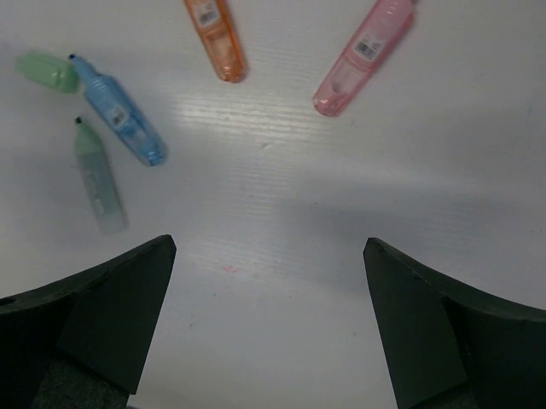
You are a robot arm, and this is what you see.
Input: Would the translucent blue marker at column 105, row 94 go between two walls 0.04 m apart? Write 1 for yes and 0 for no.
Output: 1
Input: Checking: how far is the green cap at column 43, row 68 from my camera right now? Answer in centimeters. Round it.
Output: About 27 cm
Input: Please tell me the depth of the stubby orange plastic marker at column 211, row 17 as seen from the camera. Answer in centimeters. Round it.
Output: About 24 cm
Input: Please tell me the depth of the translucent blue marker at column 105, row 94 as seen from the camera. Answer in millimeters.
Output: About 264 mm
